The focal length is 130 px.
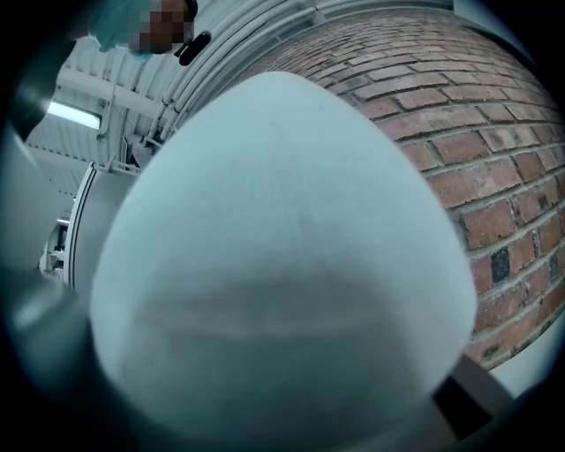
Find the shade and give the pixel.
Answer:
[282,266]

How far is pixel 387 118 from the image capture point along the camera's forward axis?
0.152m
